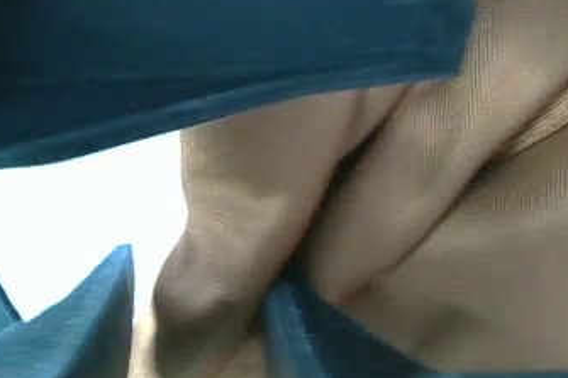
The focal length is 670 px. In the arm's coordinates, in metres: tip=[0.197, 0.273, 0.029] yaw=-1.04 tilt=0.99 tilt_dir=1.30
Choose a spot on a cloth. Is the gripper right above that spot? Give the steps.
Cloth: at (550, 207)
Where the gripper would land: (252, 242)
Offset right in the picture ~ 0.069 m
Offset up in the picture ~ 0.022 m
Picture right, in the arm's axes = (cos(yaw), sin(yaw)) = (cos(-1.04), sin(-1.04)) = (0.506, -0.862)
Picture up, in the arm's axes = (-sin(yaw), cos(yaw)) = (0.862, 0.506)
Move = offset right * picture right + offset up * picture up = 0.069 * (0.506, -0.862) + 0.022 * (0.862, 0.506) = (0.054, -0.048) m
New position = tip + move = (0.197, 0.273) + (0.054, -0.048) = (0.251, 0.225) m
Length of the move = sqrt(0.054**2 + (-0.048)**2) = 0.072 m
Lined up (within 0.02 m)? 0.072 >= 0.02, so no
